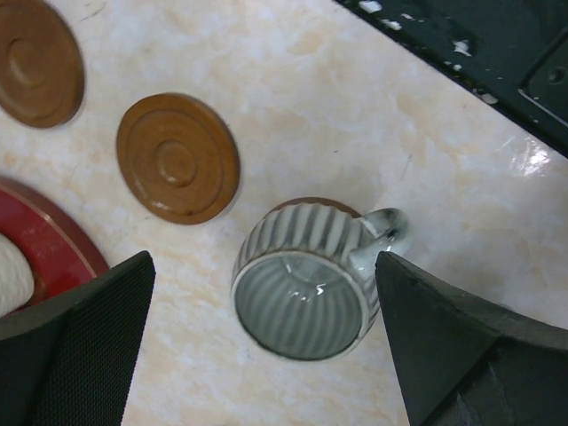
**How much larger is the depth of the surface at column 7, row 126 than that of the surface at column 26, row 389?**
28.9cm

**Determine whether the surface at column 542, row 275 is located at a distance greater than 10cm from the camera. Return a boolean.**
true

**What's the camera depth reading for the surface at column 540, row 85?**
22.4cm

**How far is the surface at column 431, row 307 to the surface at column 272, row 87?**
20.8cm

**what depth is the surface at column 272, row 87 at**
27.1cm

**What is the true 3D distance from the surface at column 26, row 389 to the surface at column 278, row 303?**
22.7cm

